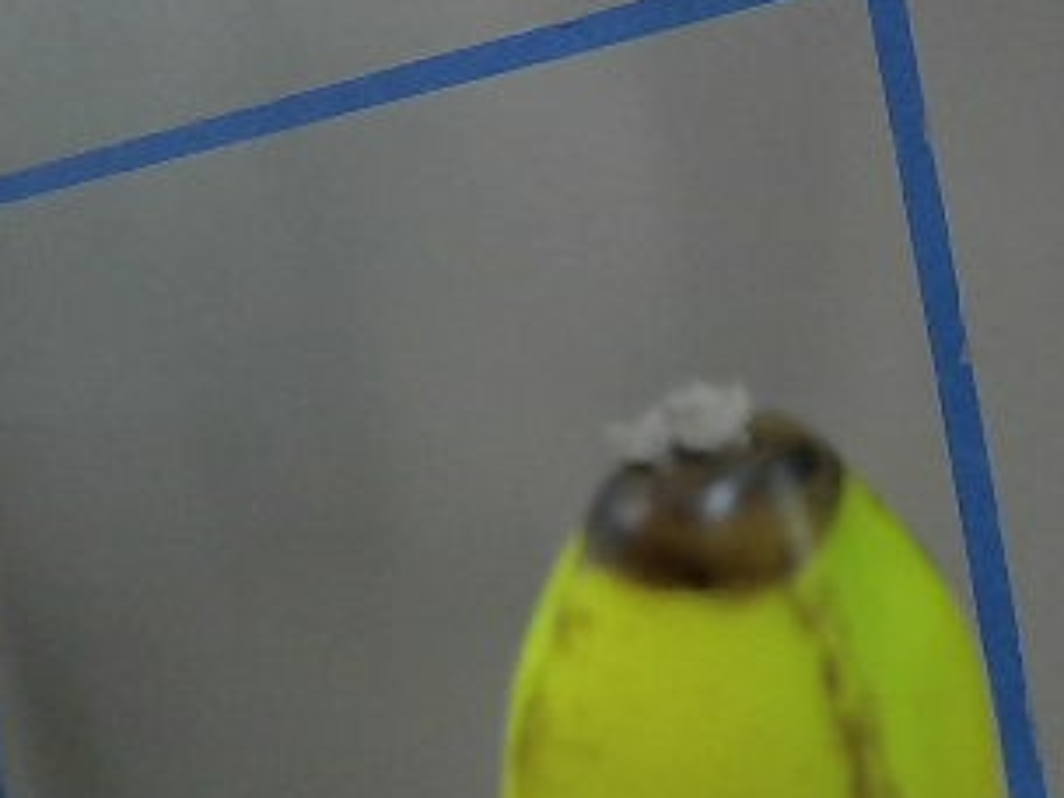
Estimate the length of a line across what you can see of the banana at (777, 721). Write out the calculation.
True size ≈ 3.4 cm
Opposite edges: (509, 721), (992, 721)
Size in pixels = 992 - 509 = 483 px
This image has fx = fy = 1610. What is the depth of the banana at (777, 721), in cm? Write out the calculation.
Distance from the camera = focal length × true size / size in pixels = 1610 × 3.4 / 483 = 11.3 cm
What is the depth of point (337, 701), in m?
0.515
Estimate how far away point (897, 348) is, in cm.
41.2
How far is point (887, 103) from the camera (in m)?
0.410
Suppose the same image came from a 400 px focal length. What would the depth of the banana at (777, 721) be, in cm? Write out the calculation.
Distance from the camera = focal length × true size / size in pixels = 400 × 3.4 / 483 = 2.8 cm
